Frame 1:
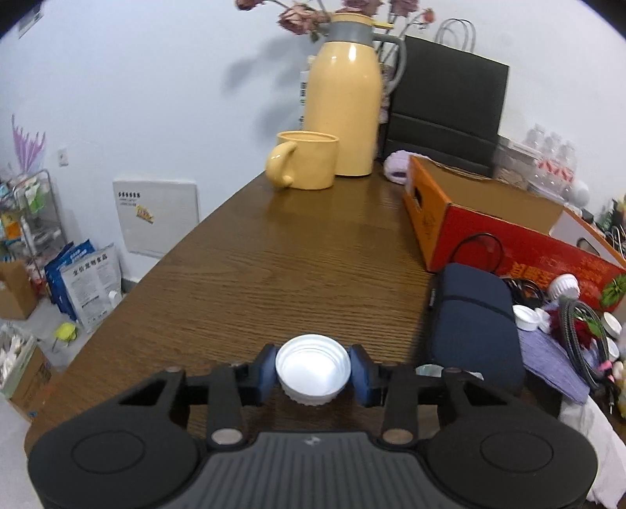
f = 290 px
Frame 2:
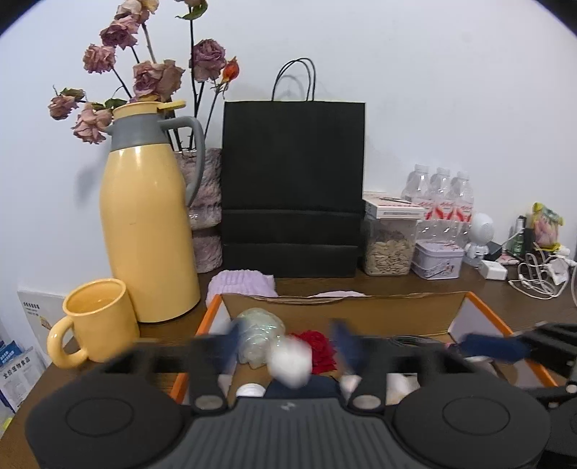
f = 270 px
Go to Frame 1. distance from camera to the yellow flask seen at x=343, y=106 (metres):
0.414
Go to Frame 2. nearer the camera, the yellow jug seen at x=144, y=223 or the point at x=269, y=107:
yellow jug seen at x=144, y=223
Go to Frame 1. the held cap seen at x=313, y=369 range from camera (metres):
0.129
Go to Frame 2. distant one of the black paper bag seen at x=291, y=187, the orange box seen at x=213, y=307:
black paper bag
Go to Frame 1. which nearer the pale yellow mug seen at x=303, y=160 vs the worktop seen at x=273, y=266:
worktop
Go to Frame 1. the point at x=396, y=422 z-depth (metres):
0.067
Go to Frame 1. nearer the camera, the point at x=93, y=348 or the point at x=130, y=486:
point at x=130, y=486
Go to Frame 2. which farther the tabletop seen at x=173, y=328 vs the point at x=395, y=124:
point at x=395, y=124
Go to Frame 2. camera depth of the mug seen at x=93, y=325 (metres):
0.243
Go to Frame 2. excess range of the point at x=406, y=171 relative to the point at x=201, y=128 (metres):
0.238
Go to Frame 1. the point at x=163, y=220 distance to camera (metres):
0.946
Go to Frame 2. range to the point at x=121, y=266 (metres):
0.315
